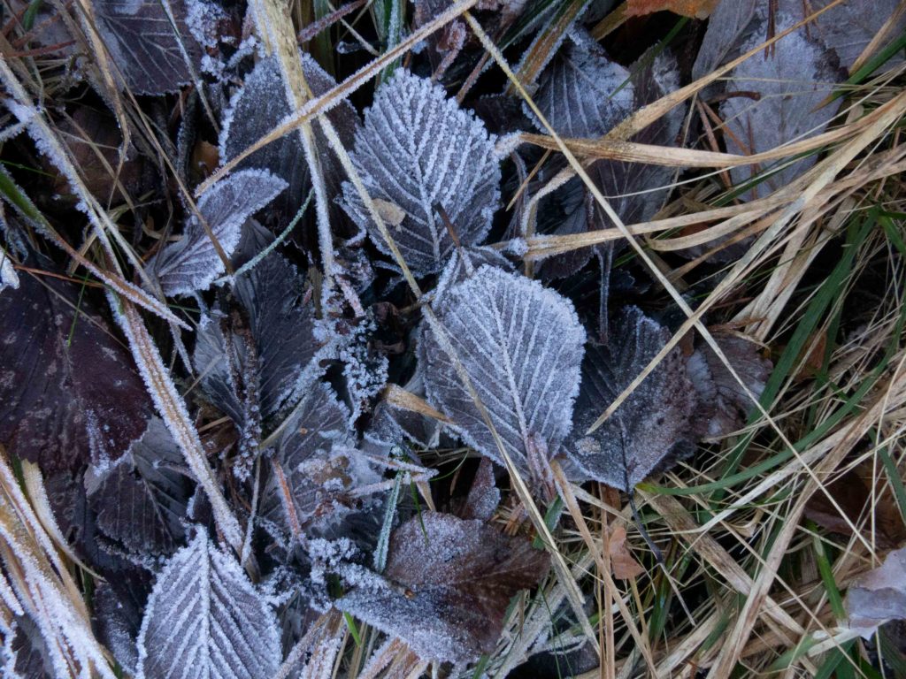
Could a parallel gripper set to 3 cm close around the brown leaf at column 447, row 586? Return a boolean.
False

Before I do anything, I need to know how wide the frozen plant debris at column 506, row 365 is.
5.0 cm

